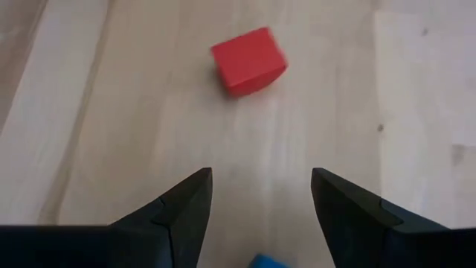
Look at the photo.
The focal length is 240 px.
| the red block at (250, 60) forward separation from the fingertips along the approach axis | 0.051m |
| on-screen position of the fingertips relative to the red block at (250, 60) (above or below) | below |
